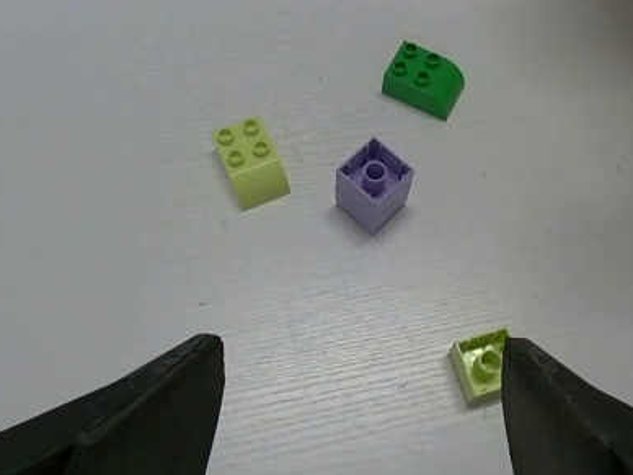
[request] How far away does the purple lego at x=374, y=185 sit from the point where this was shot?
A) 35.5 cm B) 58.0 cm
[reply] A)
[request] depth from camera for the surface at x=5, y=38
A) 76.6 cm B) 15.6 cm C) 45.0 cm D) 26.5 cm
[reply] C)
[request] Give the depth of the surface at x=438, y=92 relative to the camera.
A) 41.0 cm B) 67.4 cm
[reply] A)
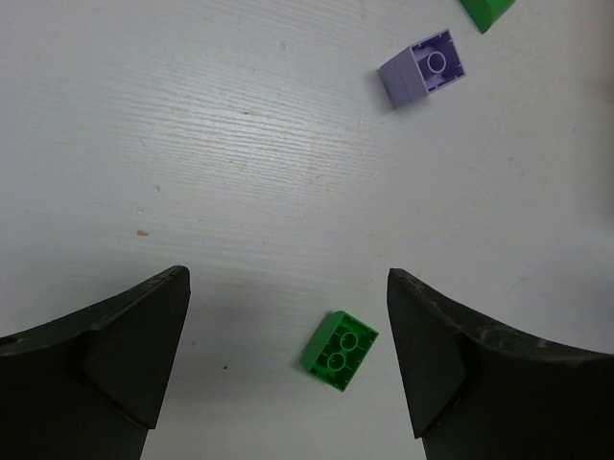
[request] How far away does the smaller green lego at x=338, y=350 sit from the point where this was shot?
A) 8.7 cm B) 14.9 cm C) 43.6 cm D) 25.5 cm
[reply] D)
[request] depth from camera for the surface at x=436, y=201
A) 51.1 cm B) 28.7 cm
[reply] B)
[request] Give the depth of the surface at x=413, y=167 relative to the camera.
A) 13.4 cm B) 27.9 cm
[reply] B)
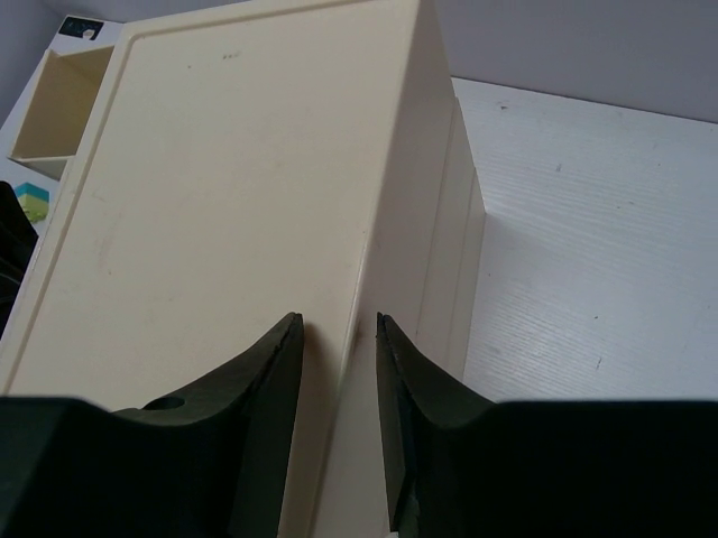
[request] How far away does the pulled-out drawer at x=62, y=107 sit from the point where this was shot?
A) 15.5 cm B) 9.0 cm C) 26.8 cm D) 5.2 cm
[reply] C)
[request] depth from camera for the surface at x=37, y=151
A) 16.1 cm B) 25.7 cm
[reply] B)
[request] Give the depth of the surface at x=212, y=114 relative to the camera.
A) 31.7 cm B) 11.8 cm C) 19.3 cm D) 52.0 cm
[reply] C)
